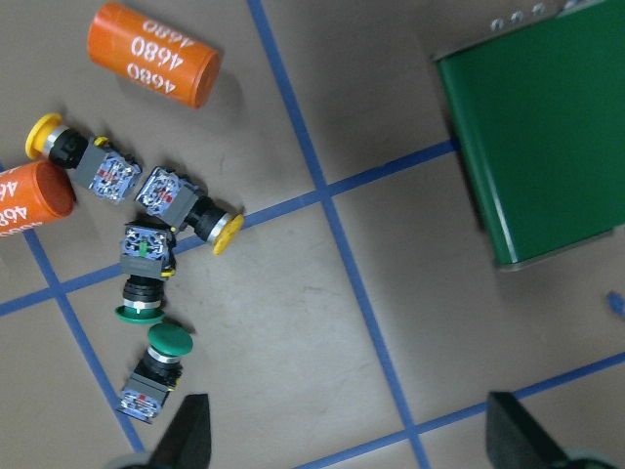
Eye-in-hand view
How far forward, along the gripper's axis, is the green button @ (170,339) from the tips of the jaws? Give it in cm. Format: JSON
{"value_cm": 20.4}
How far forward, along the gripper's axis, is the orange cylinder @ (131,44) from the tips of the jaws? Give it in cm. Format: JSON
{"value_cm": 16.3}
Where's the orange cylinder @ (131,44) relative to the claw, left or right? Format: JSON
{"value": "left"}
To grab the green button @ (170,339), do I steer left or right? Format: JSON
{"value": "left"}
